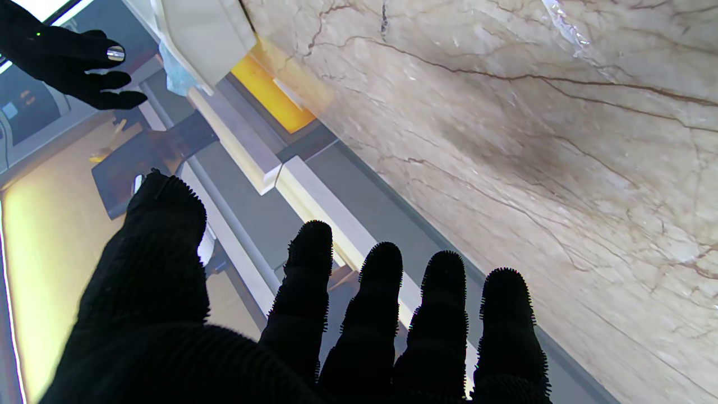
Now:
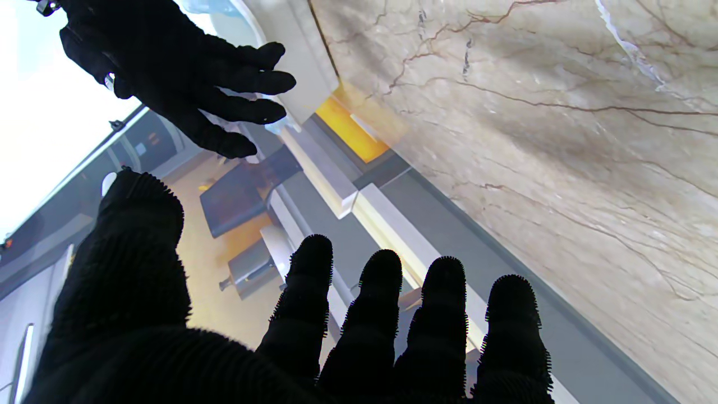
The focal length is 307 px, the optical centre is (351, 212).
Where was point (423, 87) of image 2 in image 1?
[342, 48]
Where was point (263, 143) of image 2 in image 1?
[170, 107]
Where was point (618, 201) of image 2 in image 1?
[529, 177]
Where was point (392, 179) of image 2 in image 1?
[319, 151]
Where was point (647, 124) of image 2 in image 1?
[561, 96]
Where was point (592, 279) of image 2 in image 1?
[503, 251]
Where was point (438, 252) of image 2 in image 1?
[365, 228]
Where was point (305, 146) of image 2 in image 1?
[222, 112]
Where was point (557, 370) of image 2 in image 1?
[471, 335]
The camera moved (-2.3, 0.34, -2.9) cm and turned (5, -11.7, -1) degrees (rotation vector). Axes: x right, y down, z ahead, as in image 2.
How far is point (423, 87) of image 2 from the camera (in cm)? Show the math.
In image 1: (342, 48)
Lens distortion: small
Without the rotation = (342, 48) rotated by (-5, 11.7, 1) degrees = (407, 79)
Disparity in x = 407 − 423 = -16 px
Pixels from centre = 407 − 351 = 56 px
Depth = (focal length × move right − pixels from centre × move ahead) ÷ disparity = (307 × (-2.3) − 56 × (-2.9)) ÷ (-16) = (-706.1 − (-162.4)) ÷ (-16) = -543.7 ÷ (-16) = 34.0 cm
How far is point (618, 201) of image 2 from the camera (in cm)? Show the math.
In image 1: (529, 177)
Lens distortion: small
Without the rotation = (529, 177) rotated by (-5, 11.7, 1) degrees = (624, 205)
Disparity in x = 624 − 618 = 6 px, too small to triangulate
Depth ≈ 21.0 cm
